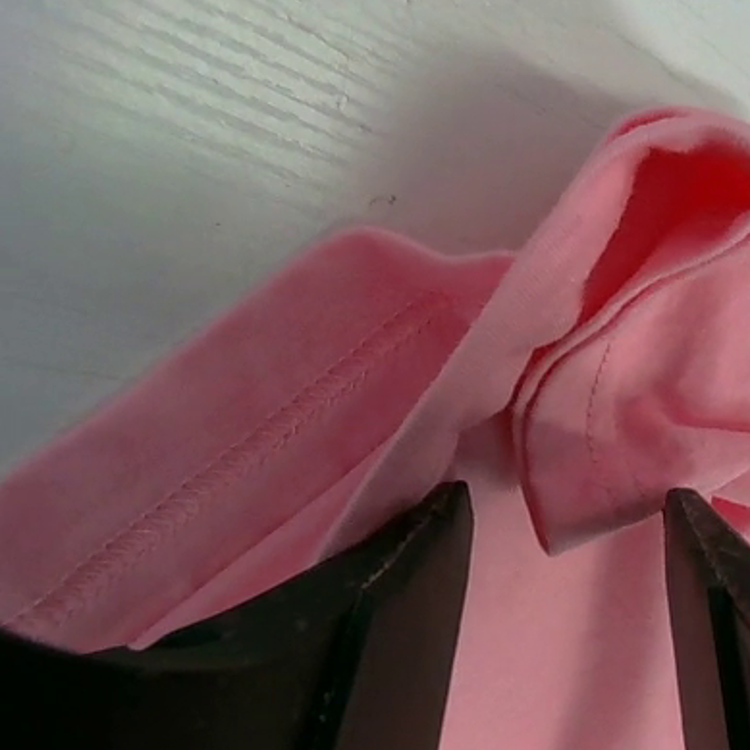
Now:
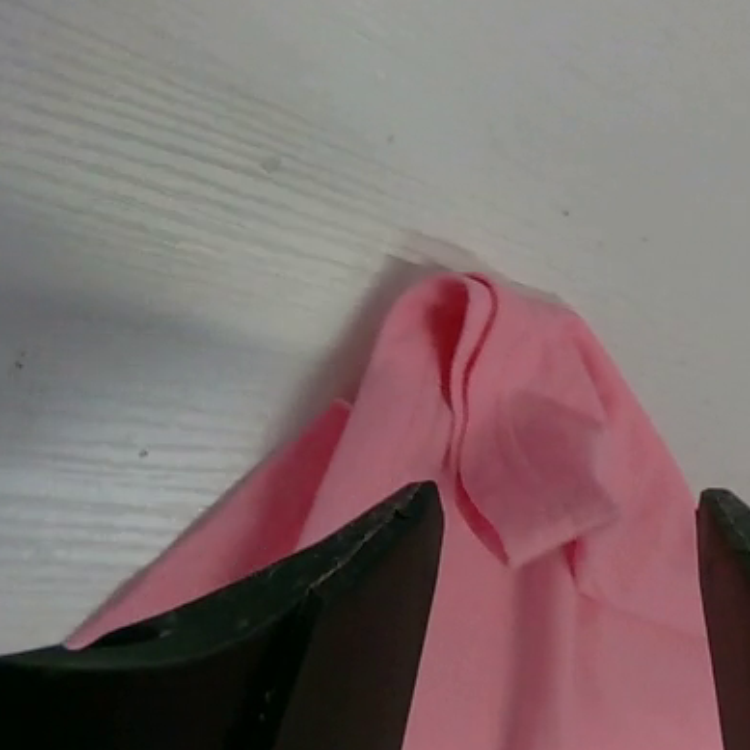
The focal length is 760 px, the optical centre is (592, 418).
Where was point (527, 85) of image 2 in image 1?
out of view
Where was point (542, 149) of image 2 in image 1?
out of view
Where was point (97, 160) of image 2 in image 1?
out of view
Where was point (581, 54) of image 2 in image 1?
out of view
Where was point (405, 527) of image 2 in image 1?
on the gripper
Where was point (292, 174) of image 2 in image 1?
out of view
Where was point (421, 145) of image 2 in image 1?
out of view
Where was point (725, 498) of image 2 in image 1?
on the gripper
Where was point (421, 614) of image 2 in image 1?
on the gripper
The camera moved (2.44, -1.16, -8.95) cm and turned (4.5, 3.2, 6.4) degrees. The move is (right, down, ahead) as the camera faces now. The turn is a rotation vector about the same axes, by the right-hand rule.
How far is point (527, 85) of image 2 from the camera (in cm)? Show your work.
In image 1: out of view, so can't triangulate
Estimated depth: about 22.0 cm
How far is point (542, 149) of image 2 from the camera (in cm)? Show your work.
In image 1: out of view, so can't triangulate
Estimated depth: about 22.9 cm
